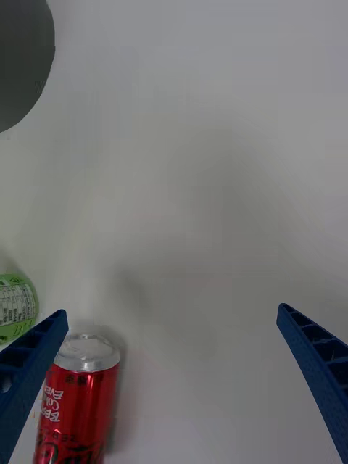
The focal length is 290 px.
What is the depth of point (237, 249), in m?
0.198
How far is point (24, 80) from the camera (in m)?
0.260
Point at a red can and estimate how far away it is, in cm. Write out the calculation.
Pixel: (77, 396)
Edges: (42, 396), (111, 406)
Span in the image = √((111 - 42)² + (406 - 396)²) = 70 px
True span ≈ 4.9 cm
Distance from the camera = focal length · true span / span in the image = 290 · 4.9 / 70 = 20.3 cm
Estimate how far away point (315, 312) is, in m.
0.177
